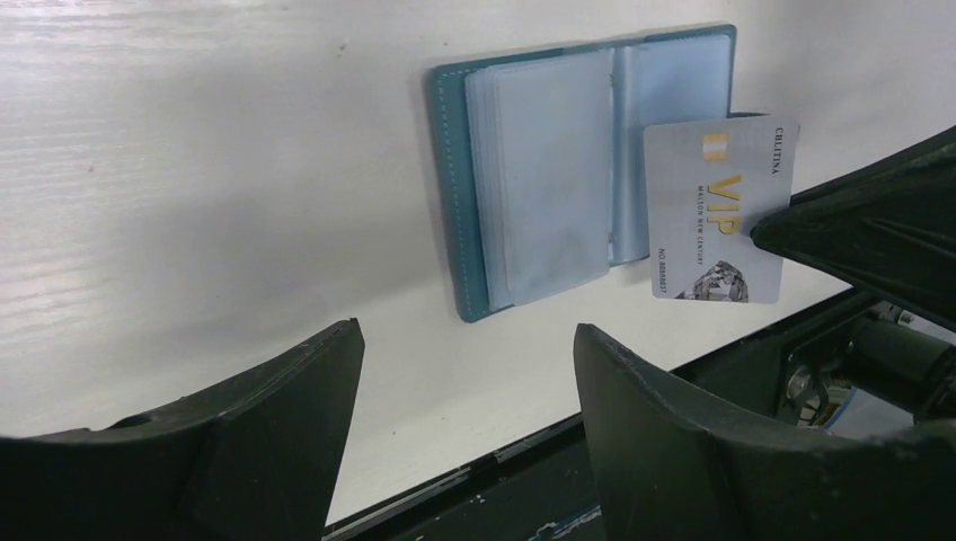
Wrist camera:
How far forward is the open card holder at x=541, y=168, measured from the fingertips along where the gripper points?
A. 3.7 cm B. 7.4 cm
B.

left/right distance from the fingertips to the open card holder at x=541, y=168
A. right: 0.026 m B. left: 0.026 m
A.

